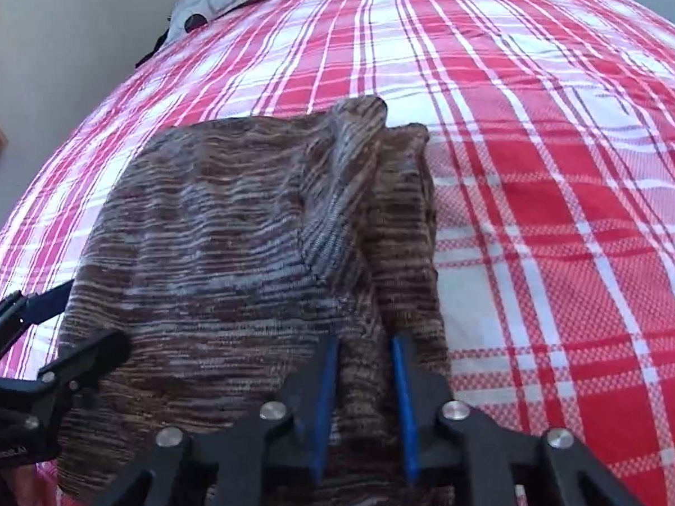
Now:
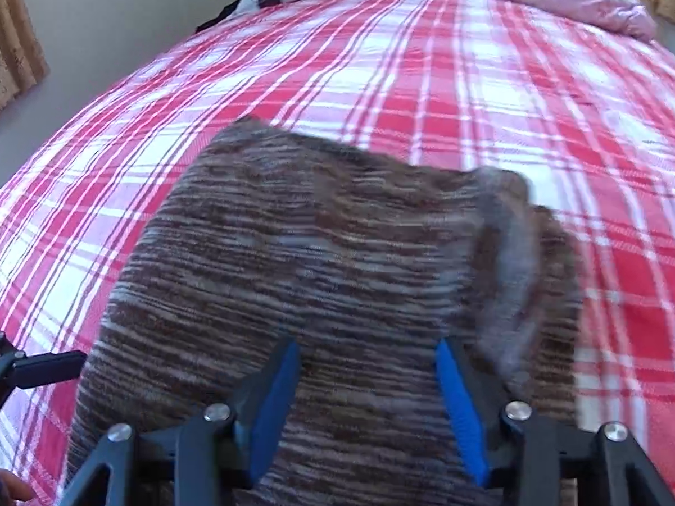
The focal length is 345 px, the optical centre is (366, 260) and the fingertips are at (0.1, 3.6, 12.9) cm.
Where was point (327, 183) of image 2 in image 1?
[212, 147]
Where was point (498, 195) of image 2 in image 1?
[343, 117]
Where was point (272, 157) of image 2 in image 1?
[178, 144]
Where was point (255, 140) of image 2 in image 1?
[168, 138]
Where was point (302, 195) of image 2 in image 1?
[194, 160]
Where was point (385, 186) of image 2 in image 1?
[256, 137]
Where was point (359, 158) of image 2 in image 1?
[241, 124]
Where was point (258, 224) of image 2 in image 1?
[166, 187]
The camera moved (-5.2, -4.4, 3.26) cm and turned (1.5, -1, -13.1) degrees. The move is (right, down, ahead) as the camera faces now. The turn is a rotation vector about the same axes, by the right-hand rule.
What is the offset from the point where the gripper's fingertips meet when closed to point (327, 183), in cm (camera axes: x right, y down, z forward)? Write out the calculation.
In image 1: (212, 147)
Lens distortion: too large to triangulate
Estimated depth ≈ 16.0 cm
Right of the camera = (x − centre x) × depth / focal length = (327 − 366) × 16.0 / 345 = -1.8 cm
Down from the camera = (y − centre y) × depth / focal length = (183 − 260) × 16.0 / 345 = -3.6 cm
From the fingertips = (right, down, depth) − fingertips = (-1.8, -3.6, 16.0) − (0.1, 3.6, 12.9) = (-1.9, -7.2, 3.1) cm
If I closed now, would that point be between the fingertips? no
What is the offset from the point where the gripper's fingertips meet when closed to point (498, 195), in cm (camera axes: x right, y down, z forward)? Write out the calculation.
In image 1: (343, 117)
Lens distortion: small
Without the rotation = (343, 117) rotated by (-1.5, 1, 13.1) degrees = (381, 127)
Disparity in x = 381 − 498 = -117 px
Pixels from centre = 381 − 366 = 15 px
Depth = (focal length × move right − pixels from centre × move ahead) / disparity = (345 × (-5.2) − 15 × 3.26) / (-117) = (-1794 − 48.9) / (-117) = -1842.9 / (-117) = 15.8 cm
Right of the camera ≈ 6.4 cm
Down from the camera ≈ -3.1 cm
From the fingertips = (right, down, depth) − fingertips = (6.4, -3.1, 15.8) − (0.1, 3.6, 12.9) = (6.3, -6.7, 2.9) cm
If I closed now, would that point be between the fingertips? no
